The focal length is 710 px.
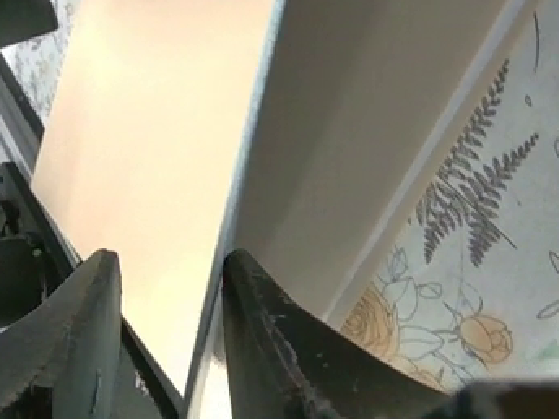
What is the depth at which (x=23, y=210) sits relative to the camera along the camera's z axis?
50.4 cm

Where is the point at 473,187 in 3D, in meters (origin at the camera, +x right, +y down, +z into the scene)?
(0.065, -0.008, 0.253)

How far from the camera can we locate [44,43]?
48.1 cm

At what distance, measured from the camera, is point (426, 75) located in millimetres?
259

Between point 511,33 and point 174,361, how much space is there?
0.786ft

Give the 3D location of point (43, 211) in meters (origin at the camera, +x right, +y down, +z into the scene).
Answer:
(-0.175, 0.002, 0.501)

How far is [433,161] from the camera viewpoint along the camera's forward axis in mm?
263

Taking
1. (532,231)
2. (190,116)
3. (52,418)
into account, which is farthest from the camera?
(190,116)

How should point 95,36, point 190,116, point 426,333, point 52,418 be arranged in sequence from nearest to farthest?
point 52,418, point 426,333, point 190,116, point 95,36

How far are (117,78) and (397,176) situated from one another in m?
0.19

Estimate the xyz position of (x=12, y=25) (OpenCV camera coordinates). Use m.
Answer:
(-0.108, -0.075, 0.269)

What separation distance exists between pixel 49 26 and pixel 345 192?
13.6cm

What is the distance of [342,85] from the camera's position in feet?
0.94

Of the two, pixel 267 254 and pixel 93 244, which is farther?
pixel 93 244

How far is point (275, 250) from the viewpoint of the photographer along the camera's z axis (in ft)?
1.05

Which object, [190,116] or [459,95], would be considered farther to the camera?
[190,116]

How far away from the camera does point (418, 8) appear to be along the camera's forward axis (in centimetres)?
25.8

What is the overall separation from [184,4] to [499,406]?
330 millimetres

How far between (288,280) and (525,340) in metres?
0.10

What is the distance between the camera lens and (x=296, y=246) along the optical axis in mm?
312

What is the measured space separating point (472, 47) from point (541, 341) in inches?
3.89

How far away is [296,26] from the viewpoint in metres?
0.30

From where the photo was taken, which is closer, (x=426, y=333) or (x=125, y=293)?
(x=426, y=333)
